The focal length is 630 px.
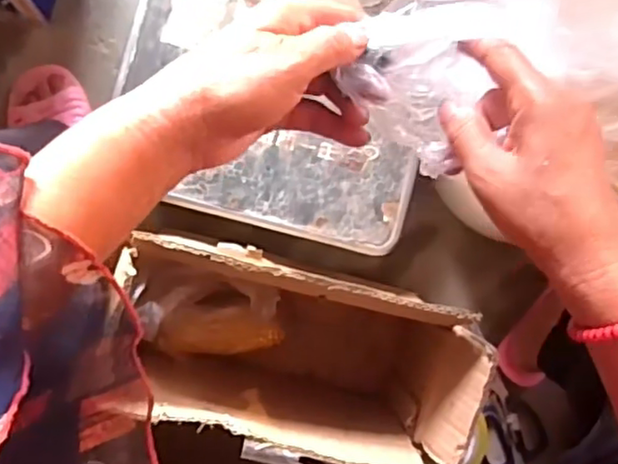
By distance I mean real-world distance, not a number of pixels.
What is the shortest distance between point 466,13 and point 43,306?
25.0cm

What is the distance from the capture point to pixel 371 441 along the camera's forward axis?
57.0 centimetres

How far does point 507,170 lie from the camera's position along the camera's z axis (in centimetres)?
28.6

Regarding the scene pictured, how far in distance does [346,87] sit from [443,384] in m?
0.354

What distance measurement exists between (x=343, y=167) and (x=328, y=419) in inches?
9.92

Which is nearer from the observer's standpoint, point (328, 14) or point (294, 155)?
point (328, 14)

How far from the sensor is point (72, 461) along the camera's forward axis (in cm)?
30.3

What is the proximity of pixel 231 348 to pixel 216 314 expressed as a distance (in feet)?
0.128

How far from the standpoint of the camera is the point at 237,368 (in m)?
0.695

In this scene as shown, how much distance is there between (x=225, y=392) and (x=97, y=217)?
0.392 m

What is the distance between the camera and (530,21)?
33.5cm

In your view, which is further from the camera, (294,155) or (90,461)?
(294,155)

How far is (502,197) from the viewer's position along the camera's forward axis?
28.6 centimetres

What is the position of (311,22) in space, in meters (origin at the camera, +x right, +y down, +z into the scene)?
(0.002, -0.101, 0.302)

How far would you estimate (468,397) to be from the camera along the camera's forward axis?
533 millimetres

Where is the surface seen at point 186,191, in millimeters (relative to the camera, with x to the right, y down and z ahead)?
(-118, -41, 635)

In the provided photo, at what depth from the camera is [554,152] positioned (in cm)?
27.7

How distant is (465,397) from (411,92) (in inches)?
11.76

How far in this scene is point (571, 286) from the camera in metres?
0.275

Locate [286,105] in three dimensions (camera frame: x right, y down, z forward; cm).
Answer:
(-0.9, -5.7, 28.4)
